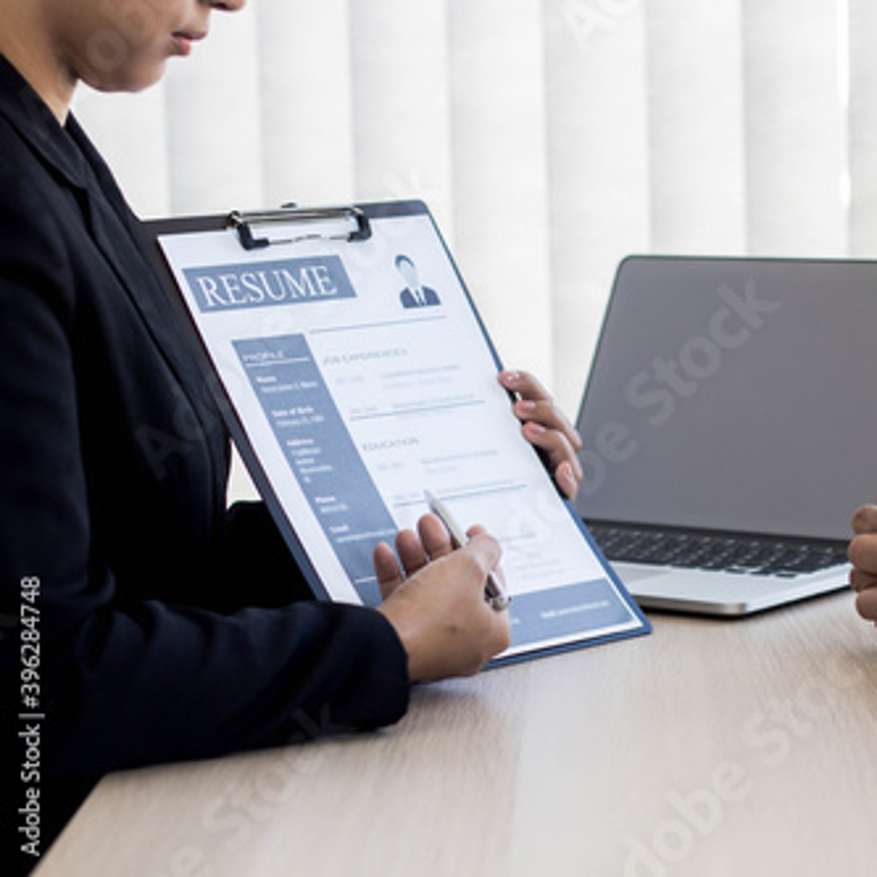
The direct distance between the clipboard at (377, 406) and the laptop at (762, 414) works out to forty-one centimetres.
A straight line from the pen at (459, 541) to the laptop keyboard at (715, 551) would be thirty-three centimetres long.
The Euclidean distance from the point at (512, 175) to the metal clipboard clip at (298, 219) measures eighty-eight centimetres.
